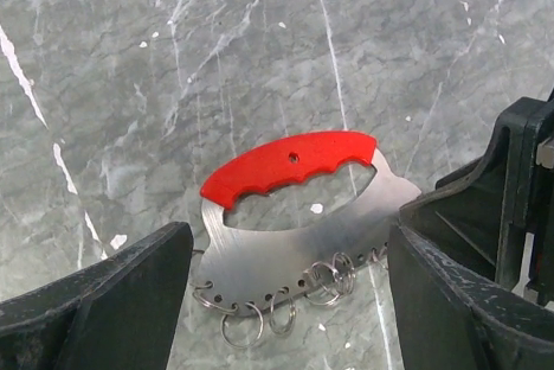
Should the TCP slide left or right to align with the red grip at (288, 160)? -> Left
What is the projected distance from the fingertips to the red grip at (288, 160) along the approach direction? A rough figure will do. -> 4 inches
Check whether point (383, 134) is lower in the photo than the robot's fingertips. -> No
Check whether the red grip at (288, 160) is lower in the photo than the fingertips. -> No
